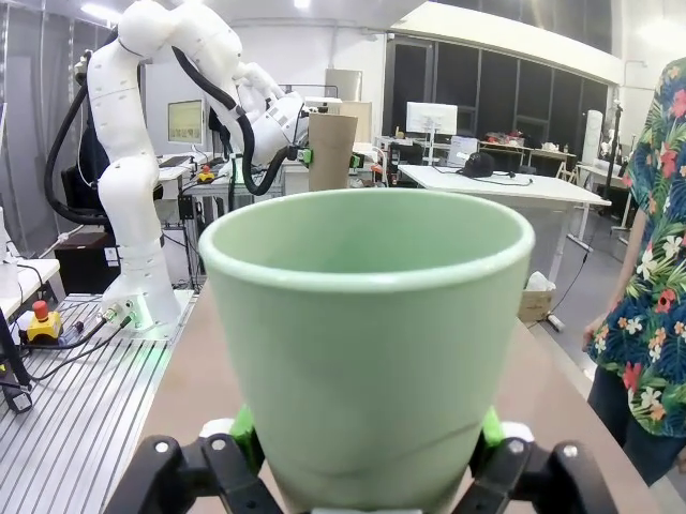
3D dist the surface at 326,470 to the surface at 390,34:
644.5 centimetres
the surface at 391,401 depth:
6.6 centimetres
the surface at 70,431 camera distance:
52.3 centimetres
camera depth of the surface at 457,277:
5.8 centimetres
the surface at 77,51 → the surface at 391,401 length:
533.9 centimetres
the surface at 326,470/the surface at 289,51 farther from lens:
the surface at 289,51
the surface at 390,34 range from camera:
525.3 centimetres
